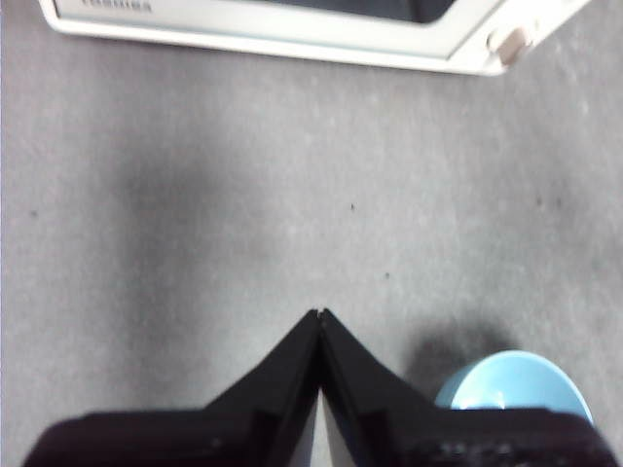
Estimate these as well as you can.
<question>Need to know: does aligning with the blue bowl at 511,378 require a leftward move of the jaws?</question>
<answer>no</answer>
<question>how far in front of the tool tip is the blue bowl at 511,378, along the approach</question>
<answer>161mm</answer>
